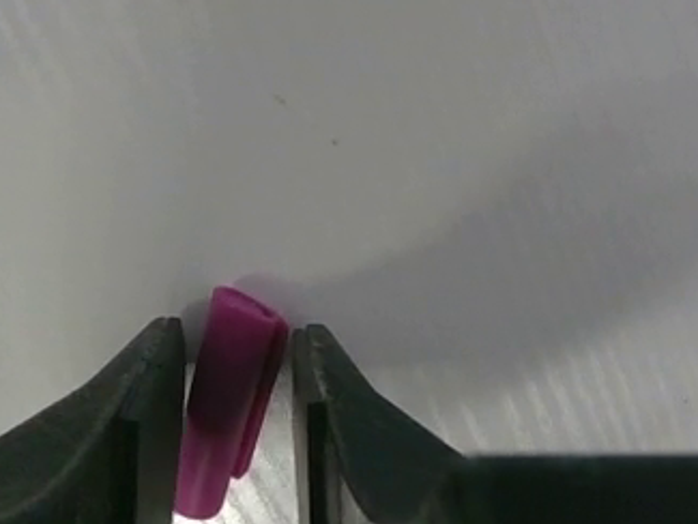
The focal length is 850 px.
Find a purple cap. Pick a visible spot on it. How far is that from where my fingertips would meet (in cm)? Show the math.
Where the fingertips would meet: pixel (254, 334), depth ~ 14.9 cm
Purple cap: pixel (224, 396), depth ~ 14.7 cm
Forward = object depth - fingertip depth = 14.7 - 14.9 = -0.2 cm
Right of the fingertips ~ -0.5 cm
Down from the fingertips ~ 1.1 cm
Distance = sqrt(forward**2 + right**2 + down**2) = sqrt((-0.2)**2 + (-0.5)**2 + 1.1**2) = 1.2 cm
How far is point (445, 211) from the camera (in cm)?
14.4
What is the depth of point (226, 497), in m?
0.158
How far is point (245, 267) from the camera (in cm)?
14.8
